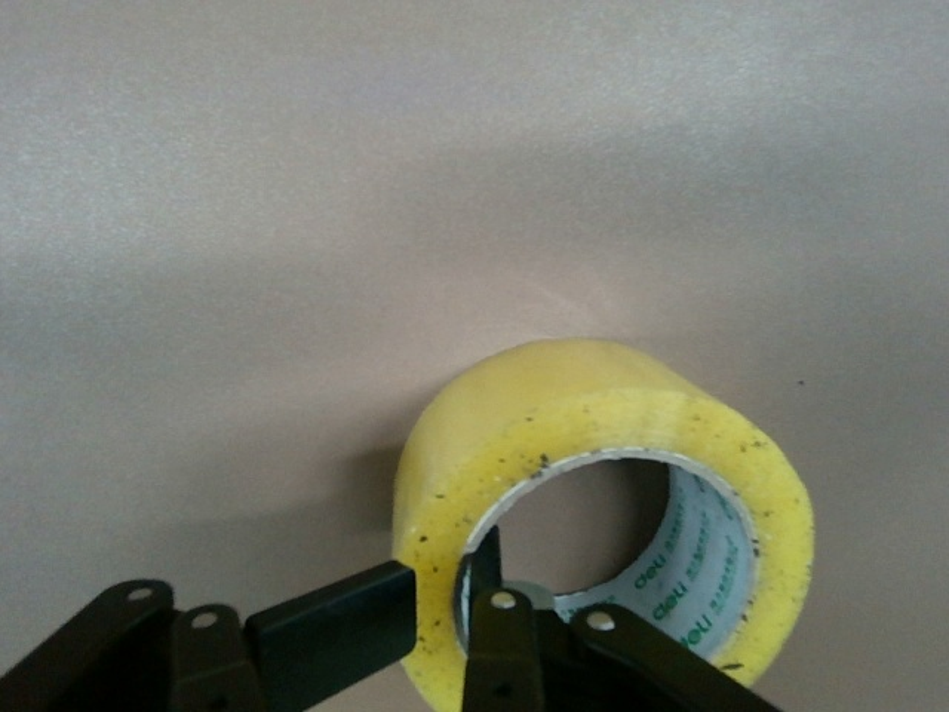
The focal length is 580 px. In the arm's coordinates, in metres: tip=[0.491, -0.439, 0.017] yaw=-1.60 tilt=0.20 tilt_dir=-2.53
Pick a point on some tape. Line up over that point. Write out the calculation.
Tape: pixel (544, 408)
Going straight down, the gripper lands at: (443, 579)
Gap right in the image ~ 0.022 m
Gap up in the image ~ 0.061 m
Image right, in the arm's axes = (cos(yaw), sin(yaw)) = (cos(-1.60), sin(-1.60)) = (-0.029, -1.000)
Image up, in the arm's axes = (-sin(yaw), cos(yaw)) = (1.000, -0.029)
Move = gap right * image right + gap up * image up = 0.022 * (-0.029, -1.000) + 0.061 * (1.000, -0.029) = (0.060, -0.024) m
New position = tip + move = (0.491, -0.439) + (0.060, -0.024) = (0.551, -0.463) m
Length of the move = sqrt(0.060**2 + (-0.024)**2) = 0.065 m
Lined up already (within 0.02 m)? 0.065 >= 0.02, so no
